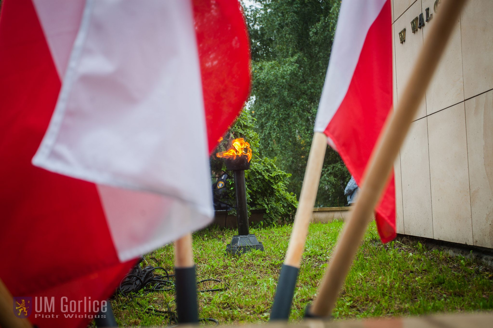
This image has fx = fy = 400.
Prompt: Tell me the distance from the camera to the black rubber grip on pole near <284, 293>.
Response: About 757 mm

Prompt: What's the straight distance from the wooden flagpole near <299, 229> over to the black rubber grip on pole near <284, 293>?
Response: About 124 mm

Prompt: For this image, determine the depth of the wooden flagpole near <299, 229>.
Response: About 783 mm

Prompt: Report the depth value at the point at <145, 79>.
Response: About 688 mm

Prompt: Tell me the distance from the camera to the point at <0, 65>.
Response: About 787 mm

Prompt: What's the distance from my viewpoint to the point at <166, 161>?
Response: About 673 mm

